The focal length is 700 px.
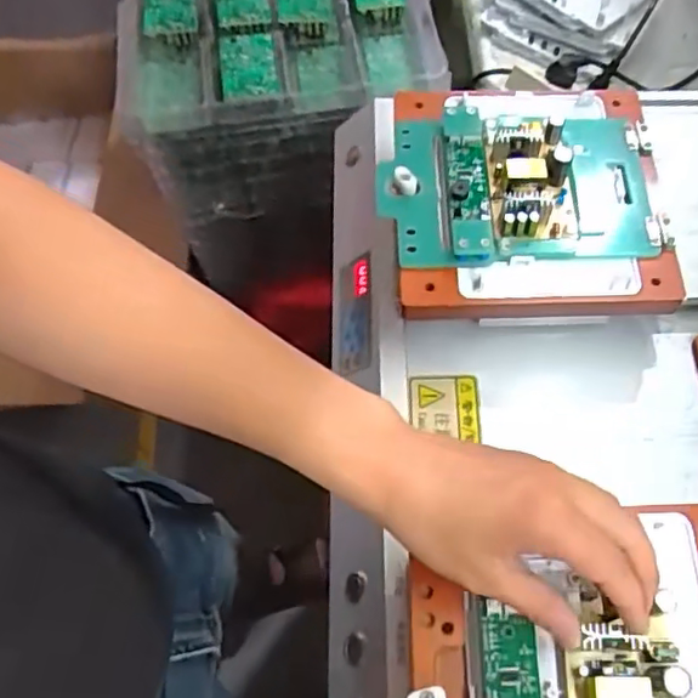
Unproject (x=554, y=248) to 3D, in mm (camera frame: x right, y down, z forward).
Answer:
(145, -71, 484)

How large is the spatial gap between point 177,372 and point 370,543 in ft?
0.66

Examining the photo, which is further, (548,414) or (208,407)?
(548,414)

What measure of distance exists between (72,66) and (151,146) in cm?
87.6

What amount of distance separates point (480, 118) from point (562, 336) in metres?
0.18

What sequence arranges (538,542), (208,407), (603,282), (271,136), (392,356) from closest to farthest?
(538,542)
(208,407)
(603,282)
(392,356)
(271,136)

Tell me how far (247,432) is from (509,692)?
0.19 meters

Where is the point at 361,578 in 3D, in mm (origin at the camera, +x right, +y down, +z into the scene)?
(9, 157, 478)

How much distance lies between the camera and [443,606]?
38.8 centimetres

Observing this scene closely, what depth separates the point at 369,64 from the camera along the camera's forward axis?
0.84 metres

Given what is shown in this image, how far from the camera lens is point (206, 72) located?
83.7 centimetres

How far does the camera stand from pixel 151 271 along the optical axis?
36.2 cm

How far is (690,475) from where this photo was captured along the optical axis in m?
0.47

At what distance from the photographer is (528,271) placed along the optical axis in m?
0.48

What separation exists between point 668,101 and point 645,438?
339mm

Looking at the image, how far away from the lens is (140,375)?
0.36 meters

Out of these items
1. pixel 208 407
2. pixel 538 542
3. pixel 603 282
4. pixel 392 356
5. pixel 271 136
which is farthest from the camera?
pixel 271 136

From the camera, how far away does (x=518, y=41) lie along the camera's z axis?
866mm

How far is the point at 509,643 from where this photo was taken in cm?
36.7

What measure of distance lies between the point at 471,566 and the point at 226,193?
0.69m

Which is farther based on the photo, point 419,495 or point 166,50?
point 166,50

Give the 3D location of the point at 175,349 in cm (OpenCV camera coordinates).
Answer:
(-8.4, 0.0, 35.5)

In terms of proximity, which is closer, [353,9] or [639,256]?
[639,256]
